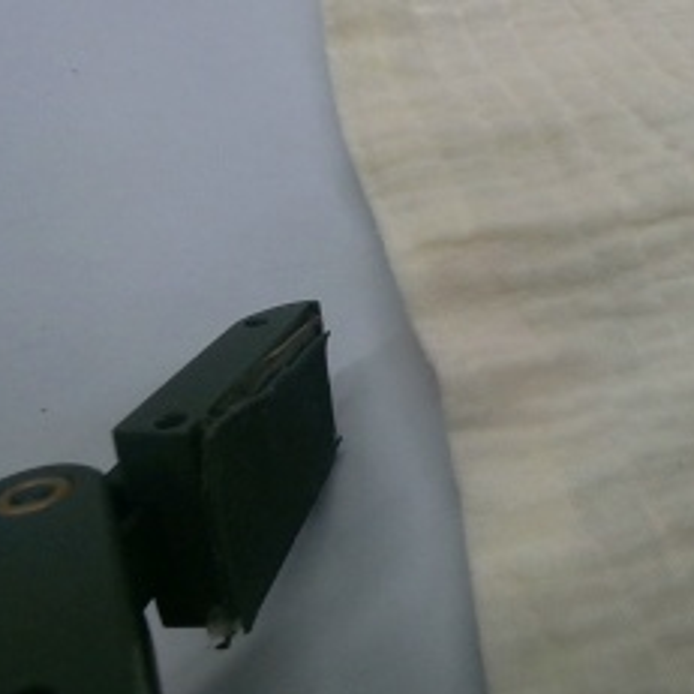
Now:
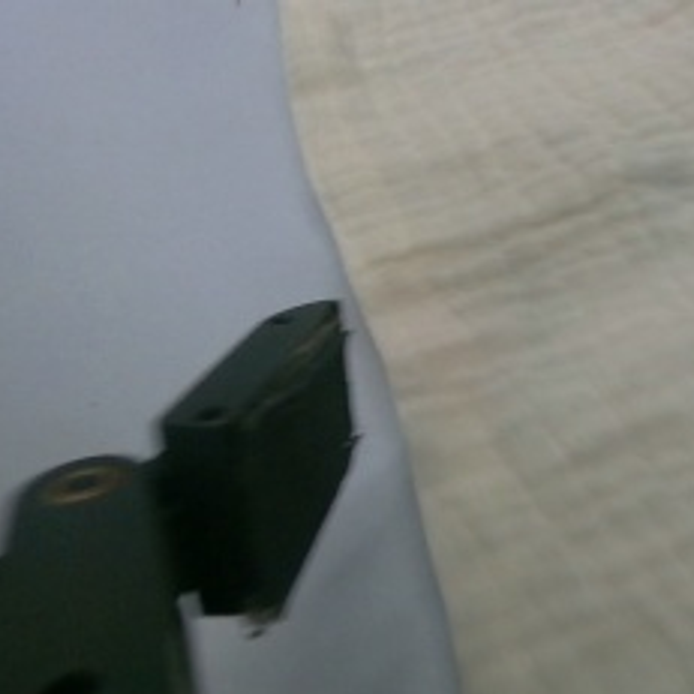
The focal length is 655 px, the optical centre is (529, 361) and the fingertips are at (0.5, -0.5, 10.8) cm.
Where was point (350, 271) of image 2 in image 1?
[393, 256]
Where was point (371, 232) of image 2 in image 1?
[423, 210]
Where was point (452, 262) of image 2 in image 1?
[526, 256]
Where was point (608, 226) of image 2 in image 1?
out of view
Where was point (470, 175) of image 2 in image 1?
[550, 155]
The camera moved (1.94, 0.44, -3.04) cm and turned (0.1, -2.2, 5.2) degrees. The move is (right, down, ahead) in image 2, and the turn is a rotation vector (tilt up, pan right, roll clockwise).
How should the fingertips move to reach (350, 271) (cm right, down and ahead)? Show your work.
In image 1: (393, 256)
Lens distortion: small
Without the rotation = (393, 256) rotated by (-0.1, 2.2, -5.2) degrees = (410, 269)
Parallax in x = 410 − 350 = 60 px
Pixels from centre = 410 − 529 = -119 px
Depth = (focal length × move right − pixels from centre × move ahead) / parallax = (655 × 1.94 − (-119) × (-3.04)) / 60 = (1270.7 − 361.76) / 60 = 908.94 / 60 = 15.1 cm
Right of the camera = (x − centre x) × depth / focal length = (350 − 529) × 15.1 / 655 = -4.1 cm
Down from the camera = (y − centre y) × depth / focal length = (271 − 361) × 15.1 / 655 = -2.1 cm
Offset = (right, down, depth) − fingertips = (-4.1, -2.1, 15.1) − (0.5, -0.5, 10.8) = (-4.6, -1.6, 4.3) cm
If I closed now, would that point be between the fingertips? no
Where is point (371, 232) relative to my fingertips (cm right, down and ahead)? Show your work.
In image 1: (423, 210)
Lens distortion: small
Without the rotation = (423, 210) rotated by (-0.1, 2.2, -5.2) degrees = (436, 221)
Parallax in x = 436 − 371 = 65 px
Pixels from centre = 436 − 529 = -93 px
Depth = (focal length × move right − pixels from centre × move ahead) / parallax = (655 × 1.94 − (-93) × (-3.04)) / 65 = (1270.7 − 282.72) / 65 = 987.98 / 65 = 15.2 cm
Right of the camera = (x − centre x) × depth / focal length = (371 − 529) × 15.2 / 655 = -3.7 cm
Down from the camera = (y − centre y) × depth / focal length = (232 − 361) × 15.2 / 655 = -3.0 cm
Offset = (right, down, depth) − fingertips = (-3.7, -3.0, 15.2) − (0.5, -0.5, 10.8) = (-4.2, -2.5, 4.4) cm
If I closed now, would that point be between the fingertips? no
